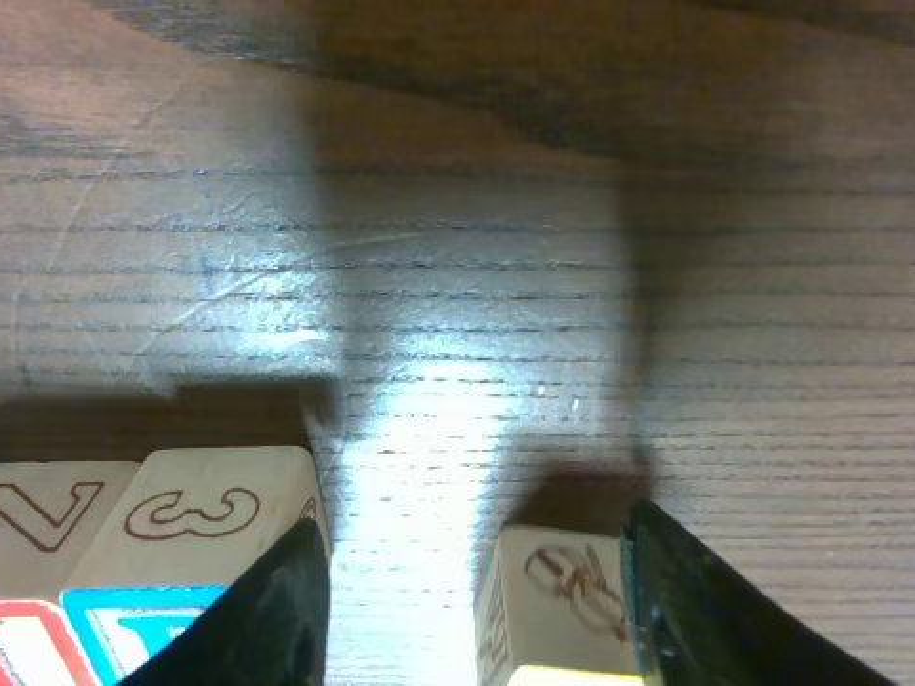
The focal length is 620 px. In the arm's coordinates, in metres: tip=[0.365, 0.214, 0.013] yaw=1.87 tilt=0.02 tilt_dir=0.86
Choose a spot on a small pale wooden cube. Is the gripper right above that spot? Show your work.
Small pale wooden cube: pixel (553, 639)
Spot straight below the gripper: (459, 477)
Offset right in the image ~ 0.015 m
Offset up in the image ~ -0.013 m
Image right, in the arm's axes = (cos(yaw), sin(yaw)) = (cos(1.87), sin(1.87)) = (-0.295, 0.956)
Image up, in the arm's axes = (-sin(yaw), cos(yaw)) = (-0.956, -0.295)
Move = offset right * image right + offset up * image up = 0.015 * (-0.295, 0.956) + (-0.013) * (-0.956, -0.295) = (0.008, 0.018) m
New position = tip + move = (0.365, 0.214) + (0.008, 0.018) = (0.373, 0.232) m
Length of the move = sqrt(0.008**2 + 0.018**2) = 0.01970 m
Lined up (within 0.02 m)? 0.01970 < 0.02, so yes
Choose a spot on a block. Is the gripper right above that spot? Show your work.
Block: pixel (214, 502)
Spot straight below the gripper: (459, 477)
Offset right in the image ~ -0.039 m
Offset up in the image ~ 0.007 m (measured parallel to the ground, though from here the point appears below the landing spot)
Image right, in the arm's axes = (cos(yaw), sin(yaw)) = (cos(1.87), sin(1.87)) = (-0.295, 0.956)
Image up, in the arm's axes = (-sin(yaw), cos(yaw)) = (-0.956, -0.295)
Move = offset right * image right + offset up * image up = -0.039 * (-0.295, 0.956) + 0.007 * (-0.956, -0.295) = (0.005, -0.039) m
New position = tip + move = (0.365, 0.214) + (0.005, -0.039) = (0.370, 0.175) m
Length of the move = sqrt(0.005**2 + (-0.039)**2) = 0.039 m
Lined up (within 0.02 m)? 0.039 >= 0.02, so no
